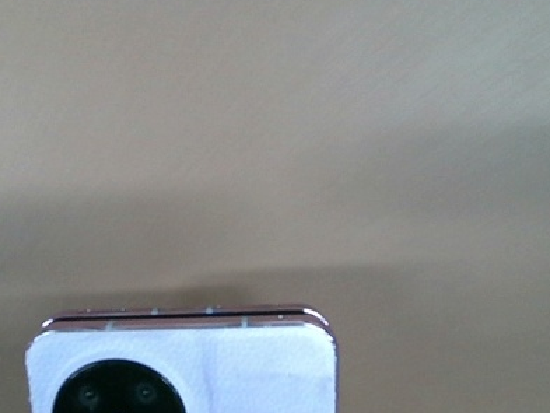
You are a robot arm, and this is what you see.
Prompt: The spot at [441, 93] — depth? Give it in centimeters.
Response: 19.8cm.

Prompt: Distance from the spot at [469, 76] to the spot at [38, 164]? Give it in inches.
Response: 6.1in.

